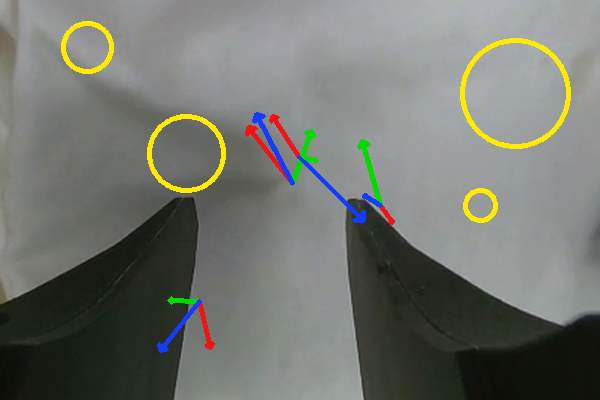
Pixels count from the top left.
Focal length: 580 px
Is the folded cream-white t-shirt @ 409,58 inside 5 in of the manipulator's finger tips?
yes
